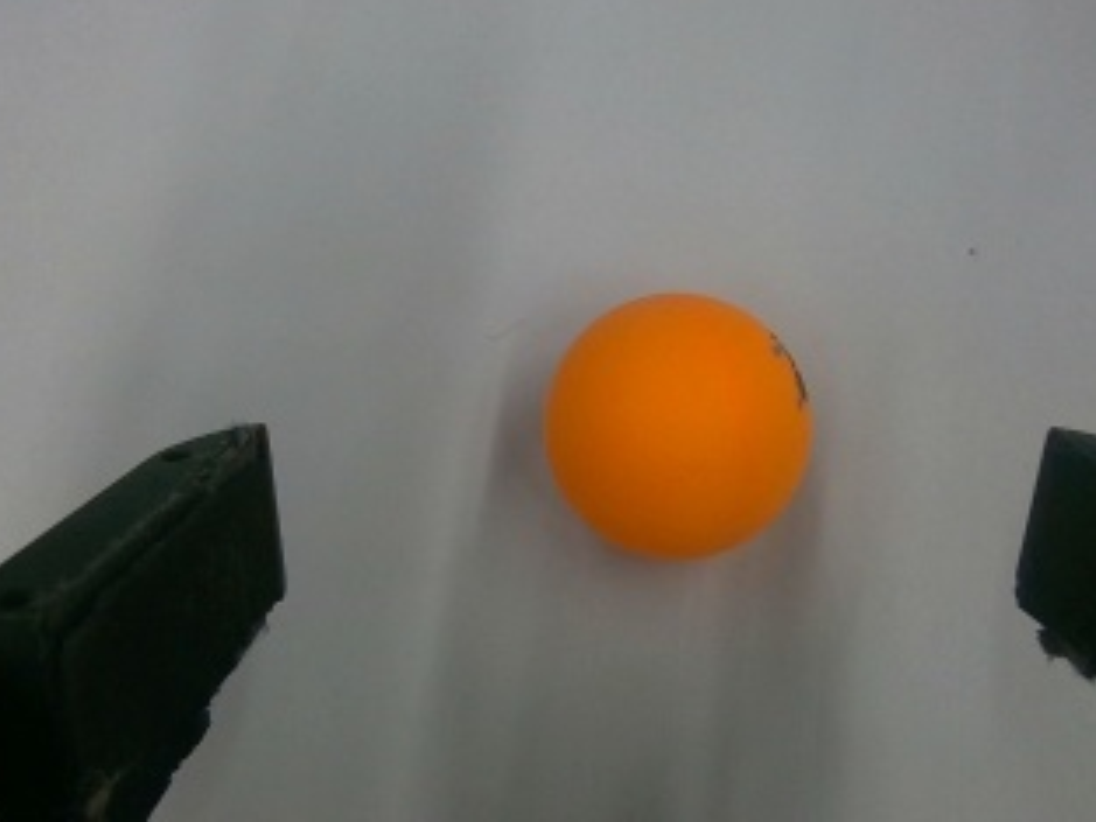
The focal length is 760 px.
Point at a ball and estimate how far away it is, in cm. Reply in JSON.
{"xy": [681, 424], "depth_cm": 10.3}
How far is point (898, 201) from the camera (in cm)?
14.9
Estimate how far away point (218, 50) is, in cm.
17.3
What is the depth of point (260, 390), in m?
0.154
